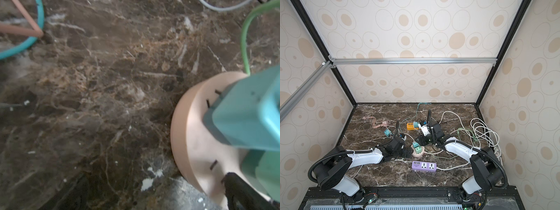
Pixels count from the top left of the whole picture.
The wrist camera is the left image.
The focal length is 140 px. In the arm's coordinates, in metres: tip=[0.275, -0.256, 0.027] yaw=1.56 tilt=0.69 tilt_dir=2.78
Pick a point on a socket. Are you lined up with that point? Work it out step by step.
Socket: pixel (191, 133)
Going straight down, the gripper lands at: (148, 174)
Error right in the picture ≈ 0.025 m
Error up in the picture ≈ 0.030 m
Picture right, in the arm's axes = (cos(yaw), sin(yaw)) = (cos(1.56), sin(1.56)) = (0.011, 1.000)
Picture up, in the arm's axes = (-sin(yaw), cos(yaw)) = (-1.000, 0.011)
Move = error right × picture right + error up × picture up = 0.025 × (0.011, 1.000) + 0.030 × (-1.000, 0.011) = (-0.030, 0.025) m
Target = tip + move = (0.275, -0.256) + (-0.030, 0.025) = (0.245, -0.231) m
Length of the move = √((-0.030)² + 0.025²) = 0.039 m
Lined up (within 0.02 m)? 0.039 ≥ 0.02, so no
